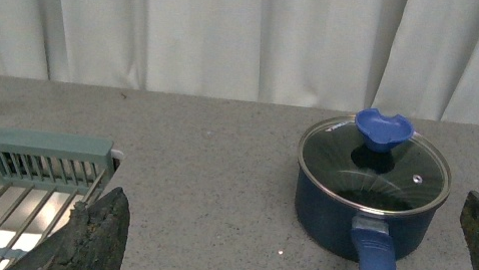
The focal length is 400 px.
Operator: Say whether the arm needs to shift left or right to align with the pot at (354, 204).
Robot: right
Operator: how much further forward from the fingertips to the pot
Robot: 223 mm
